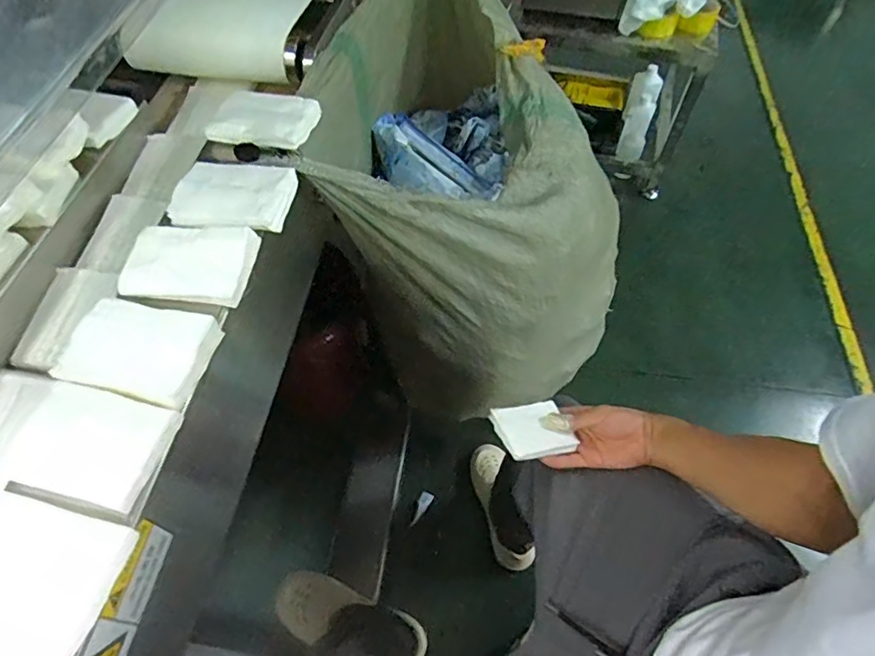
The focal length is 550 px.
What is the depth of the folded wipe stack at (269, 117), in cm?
56.4
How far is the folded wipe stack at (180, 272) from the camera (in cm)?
45.9
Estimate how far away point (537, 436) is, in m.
0.698
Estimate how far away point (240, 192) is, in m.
0.499
